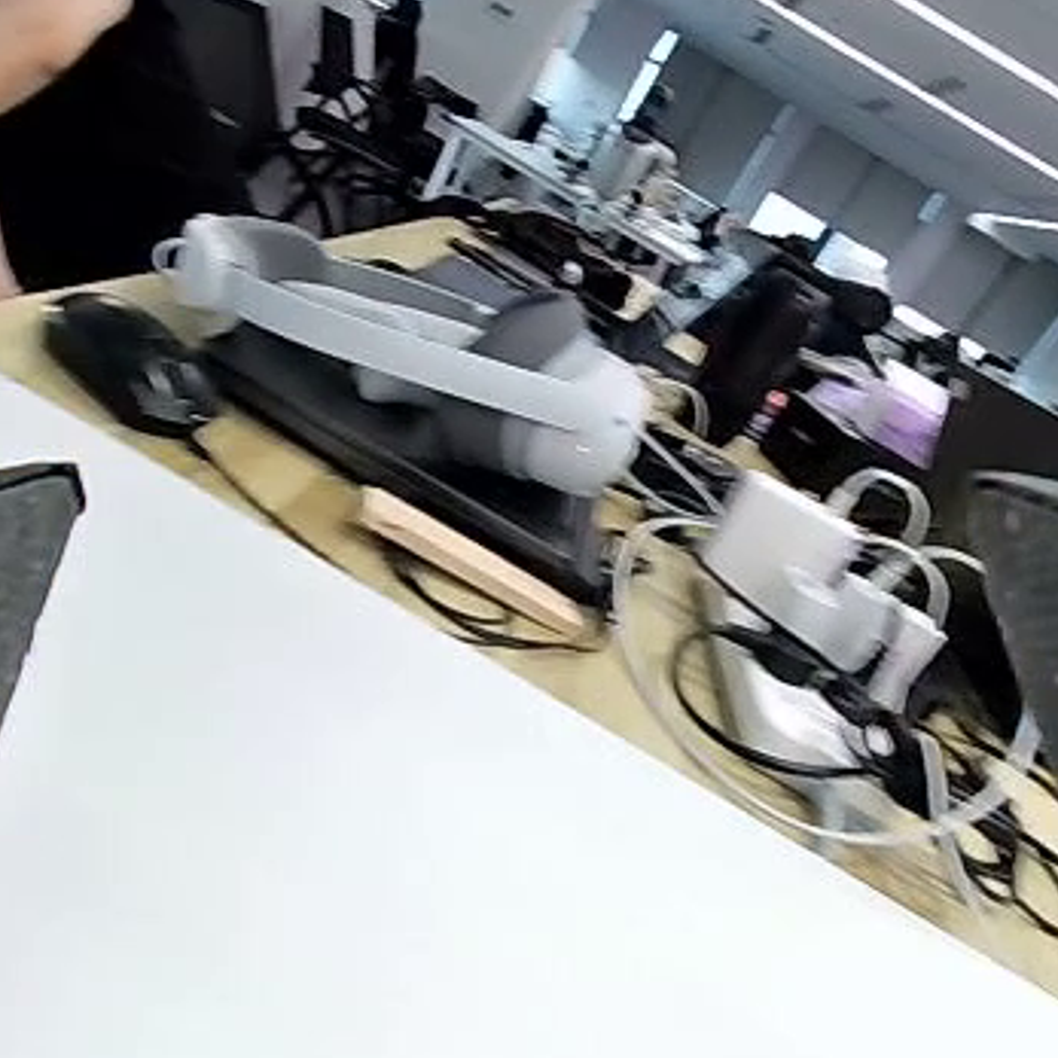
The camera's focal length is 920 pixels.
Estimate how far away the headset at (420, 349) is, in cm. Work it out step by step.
Physical span ≈ 30.0 cm
Edges: (164, 273), (643, 416)
Apparent span = √((643 − 164)² + (416 − 273)²) = 500 px
Distance from the camera = focal length × physical span ÷ apparent span = 920 × 30.0 ÷ 500 = 55.2 cm
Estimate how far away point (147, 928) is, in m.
0.244
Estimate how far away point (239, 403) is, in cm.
53.8
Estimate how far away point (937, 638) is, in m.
0.554
